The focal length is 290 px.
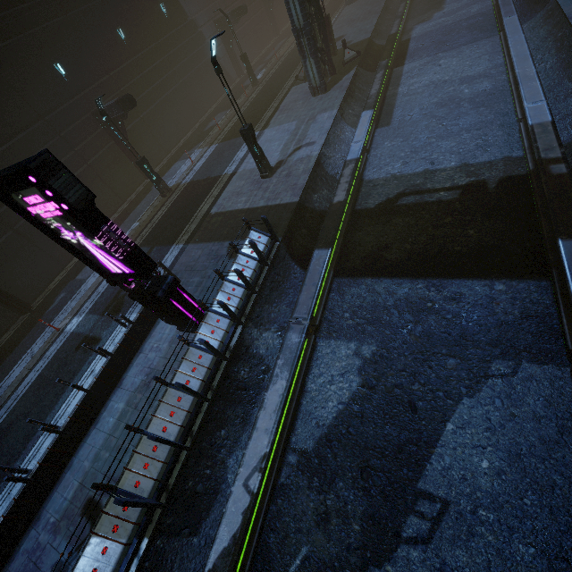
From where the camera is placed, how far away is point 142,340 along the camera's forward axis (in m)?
10.4

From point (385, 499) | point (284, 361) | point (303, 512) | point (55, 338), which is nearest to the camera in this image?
point (385, 499)

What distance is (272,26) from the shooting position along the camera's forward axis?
119 feet

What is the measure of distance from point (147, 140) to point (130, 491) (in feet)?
76.6

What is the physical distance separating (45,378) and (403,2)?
3808 cm

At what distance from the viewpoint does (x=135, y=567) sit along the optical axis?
6.01 metres

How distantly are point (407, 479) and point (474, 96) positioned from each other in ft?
54.3

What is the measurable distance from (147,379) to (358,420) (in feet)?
21.6

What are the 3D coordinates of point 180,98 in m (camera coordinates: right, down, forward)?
(-9.07, -16.17, 24.70)

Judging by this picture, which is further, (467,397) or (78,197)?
(467,397)

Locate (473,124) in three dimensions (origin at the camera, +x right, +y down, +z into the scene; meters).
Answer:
(8.17, -7.04, 12.48)

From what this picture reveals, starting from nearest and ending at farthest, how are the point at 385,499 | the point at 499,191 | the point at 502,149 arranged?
the point at 385,499 → the point at 499,191 → the point at 502,149

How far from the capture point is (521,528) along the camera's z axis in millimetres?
5074

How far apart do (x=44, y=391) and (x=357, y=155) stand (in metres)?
16.2

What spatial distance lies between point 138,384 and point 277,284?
560 cm

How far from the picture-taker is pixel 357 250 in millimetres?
10578

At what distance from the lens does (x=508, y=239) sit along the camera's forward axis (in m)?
8.52

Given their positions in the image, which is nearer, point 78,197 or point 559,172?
point 78,197

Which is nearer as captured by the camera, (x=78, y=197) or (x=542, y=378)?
(x=78, y=197)

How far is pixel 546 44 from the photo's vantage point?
44.2 ft

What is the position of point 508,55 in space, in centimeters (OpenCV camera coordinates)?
(1119, -1159, 1441)

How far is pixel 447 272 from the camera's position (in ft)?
28.4

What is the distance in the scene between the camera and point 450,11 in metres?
21.8
